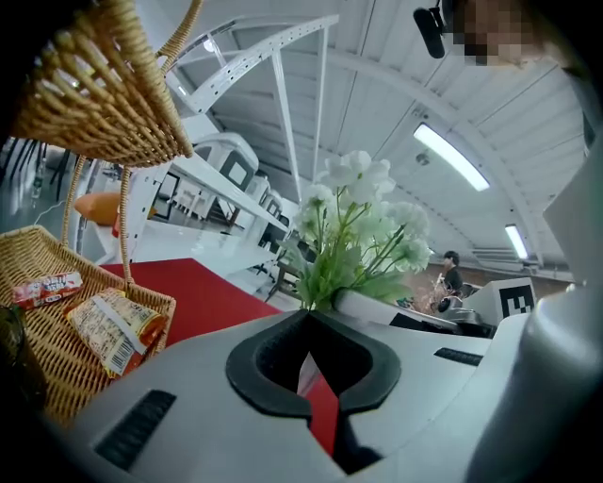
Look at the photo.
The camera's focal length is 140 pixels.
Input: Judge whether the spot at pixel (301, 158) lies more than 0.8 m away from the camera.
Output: yes
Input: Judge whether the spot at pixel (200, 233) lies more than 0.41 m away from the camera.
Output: yes
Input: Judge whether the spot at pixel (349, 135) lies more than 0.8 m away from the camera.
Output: yes
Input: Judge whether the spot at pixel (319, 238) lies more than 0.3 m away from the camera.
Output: no
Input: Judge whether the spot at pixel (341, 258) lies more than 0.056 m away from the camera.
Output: yes
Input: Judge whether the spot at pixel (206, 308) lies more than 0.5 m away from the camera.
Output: no
